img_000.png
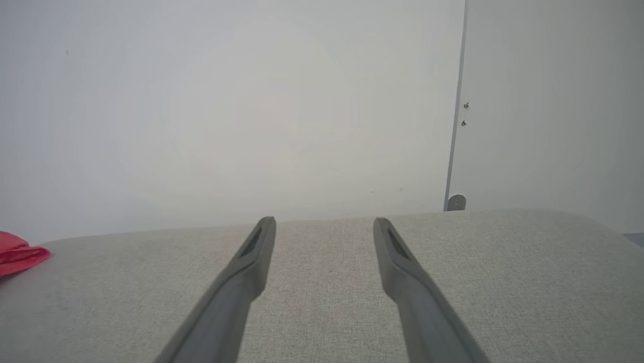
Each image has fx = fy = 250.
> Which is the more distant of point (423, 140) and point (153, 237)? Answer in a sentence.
Between point (423, 140) and point (153, 237), the object deeper in the scene is point (423, 140).
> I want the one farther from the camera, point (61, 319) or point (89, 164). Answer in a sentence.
Comparing point (89, 164) and point (61, 319), the more distant object is point (89, 164).
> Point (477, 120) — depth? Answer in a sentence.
From where the picture was taken, point (477, 120) is about 50.9 cm away.
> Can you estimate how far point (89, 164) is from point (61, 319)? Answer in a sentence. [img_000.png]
Taking depth into account, point (61, 319) and point (89, 164) are 47.2 cm apart.
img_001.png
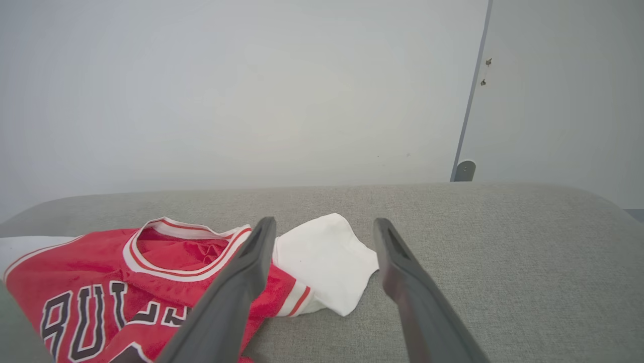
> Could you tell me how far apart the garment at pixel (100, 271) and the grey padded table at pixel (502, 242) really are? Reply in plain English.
Straight-line distance, the garment at pixel (100, 271) to the grey padded table at pixel (502, 242): 42.4 cm.
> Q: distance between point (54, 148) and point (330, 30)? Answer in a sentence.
The distance of point (54, 148) from point (330, 30) is about 78.4 cm.
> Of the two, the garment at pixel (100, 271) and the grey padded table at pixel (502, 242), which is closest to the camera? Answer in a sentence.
Comparing the garment at pixel (100, 271) and the grey padded table at pixel (502, 242), the smaller distance from the camera belongs to the garment.
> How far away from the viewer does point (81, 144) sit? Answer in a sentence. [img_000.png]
Seen from the camera, point (81, 144) lies at a depth of 58.9 cm.
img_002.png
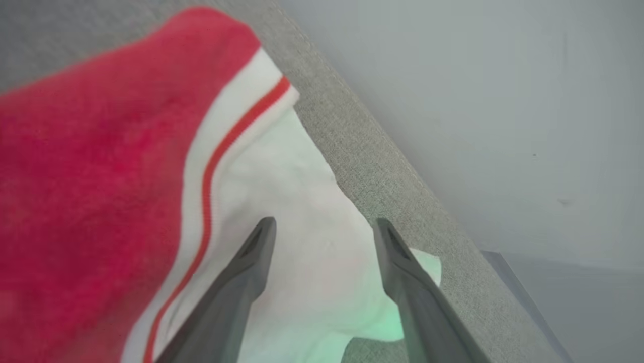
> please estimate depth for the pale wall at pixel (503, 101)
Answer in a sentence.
The depth at the pale wall at pixel (503, 101) is 21.9 cm.
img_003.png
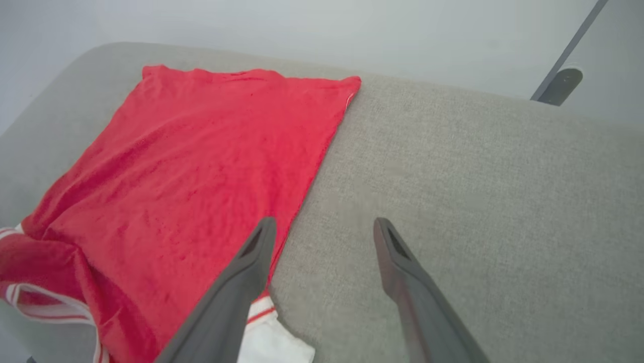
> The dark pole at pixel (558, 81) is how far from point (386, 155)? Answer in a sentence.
The distance from point (386, 155) to the dark pole at pixel (558, 81) is 38.9 cm.
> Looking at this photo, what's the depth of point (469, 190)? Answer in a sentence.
The camera's distance to point (469, 190) comes out to 24.5 cm.
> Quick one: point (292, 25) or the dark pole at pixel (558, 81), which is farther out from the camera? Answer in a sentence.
When the dark pole at pixel (558, 81) and point (292, 25) are compared by camera distance, the farther is point (292, 25).
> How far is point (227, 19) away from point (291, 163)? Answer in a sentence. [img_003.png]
The distance of point (227, 19) from point (291, 163) is about 47.9 cm.
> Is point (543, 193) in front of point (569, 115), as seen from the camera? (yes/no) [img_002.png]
No.
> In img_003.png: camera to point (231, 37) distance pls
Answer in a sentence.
The distance from the camera to point (231, 37) is 59.9 cm.
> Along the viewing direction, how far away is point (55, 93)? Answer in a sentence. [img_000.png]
The depth of point (55, 93) is 53.9 cm.
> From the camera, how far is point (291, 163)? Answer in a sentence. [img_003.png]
Looking through the camera, point (291, 163) is about 28.1 cm away.
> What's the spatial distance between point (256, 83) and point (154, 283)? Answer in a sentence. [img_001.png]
Taking depth into account, point (256, 83) and point (154, 283) are 39.9 cm apart.
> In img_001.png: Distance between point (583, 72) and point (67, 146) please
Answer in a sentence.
Between point (583, 72) and point (67, 146), the distance is 116.7 cm.
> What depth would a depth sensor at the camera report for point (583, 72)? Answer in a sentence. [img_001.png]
Relative to the camera, point (583, 72) sits at a depth of 42.4 cm.
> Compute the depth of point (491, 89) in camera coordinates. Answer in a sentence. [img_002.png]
The depth of point (491, 89) is 21.8 cm.
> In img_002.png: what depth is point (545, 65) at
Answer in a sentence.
Along the camera's viewing axis, point (545, 65) is 17.7 cm out.
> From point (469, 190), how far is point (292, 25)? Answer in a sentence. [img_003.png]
In the real scene, point (469, 190) and point (292, 25) are separated by 47.0 cm, point to point.
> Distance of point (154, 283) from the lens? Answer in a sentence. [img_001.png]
The picture puts point (154, 283) at a depth of 21.9 cm.
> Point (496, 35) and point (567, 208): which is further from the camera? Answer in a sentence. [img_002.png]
Comparing point (496, 35) with point (567, 208), the object at greater depth is point (567, 208).
